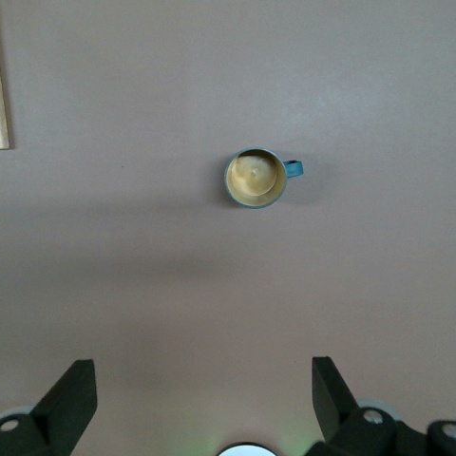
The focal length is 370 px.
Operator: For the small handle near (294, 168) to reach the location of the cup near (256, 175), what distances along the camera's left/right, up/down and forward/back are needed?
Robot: Left: 5.5 cm / down: 0.6 cm / forward: 2.7 cm.
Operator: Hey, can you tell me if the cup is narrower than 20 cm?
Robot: Yes.
